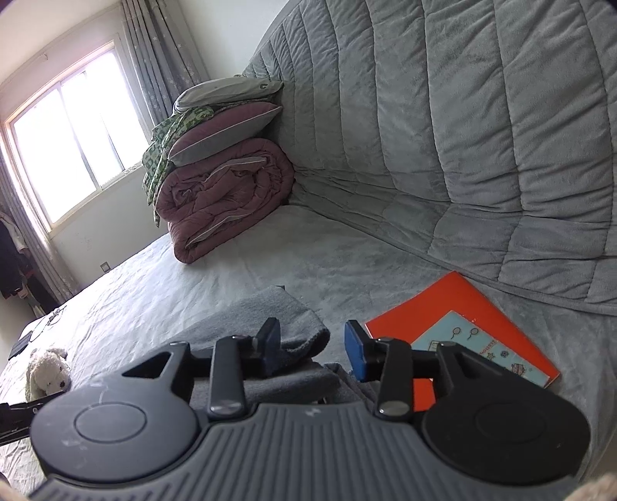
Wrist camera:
farther from camera (point x=365, y=237 vs point x=467, y=292) - Point x=365, y=237
far object point x=409, y=37 vs point x=121, y=59 - Point x=121, y=59
point x=432, y=204 depth value - 453 mm
distance camera to point x=209, y=54 - 1727 mm
